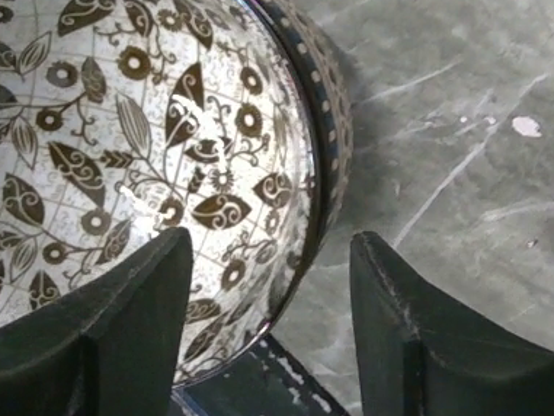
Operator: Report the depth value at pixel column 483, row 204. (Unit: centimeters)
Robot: 19.9 centimeters.
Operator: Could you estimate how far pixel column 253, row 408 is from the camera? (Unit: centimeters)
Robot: 28.4 centimeters.
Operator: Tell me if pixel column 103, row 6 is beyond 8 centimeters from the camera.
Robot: Yes.
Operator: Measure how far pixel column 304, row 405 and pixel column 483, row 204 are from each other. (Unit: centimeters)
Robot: 12.1 centimeters.
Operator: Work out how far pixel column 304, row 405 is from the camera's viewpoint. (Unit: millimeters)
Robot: 269 millimeters.
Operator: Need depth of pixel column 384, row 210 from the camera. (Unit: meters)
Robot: 0.217 meters.
